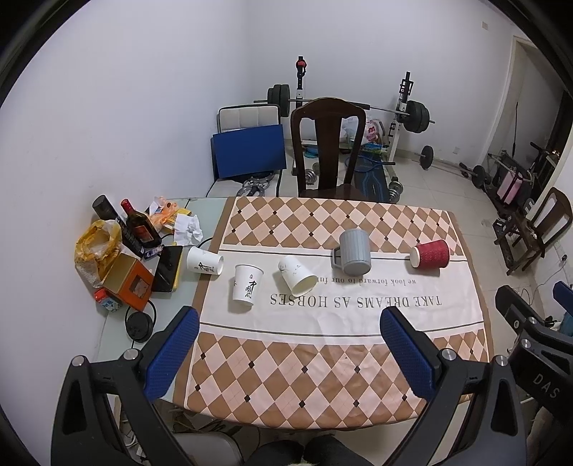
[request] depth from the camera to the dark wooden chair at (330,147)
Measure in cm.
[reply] 113.5 centimetres.
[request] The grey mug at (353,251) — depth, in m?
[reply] 0.546 metres.
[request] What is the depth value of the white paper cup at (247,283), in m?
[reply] 0.518 metres.
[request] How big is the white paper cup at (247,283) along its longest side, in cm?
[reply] 9.4 centimetres.
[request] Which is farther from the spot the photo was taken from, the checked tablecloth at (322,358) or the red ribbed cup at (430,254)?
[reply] The red ribbed cup.
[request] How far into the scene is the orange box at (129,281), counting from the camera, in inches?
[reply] 18.3 inches.
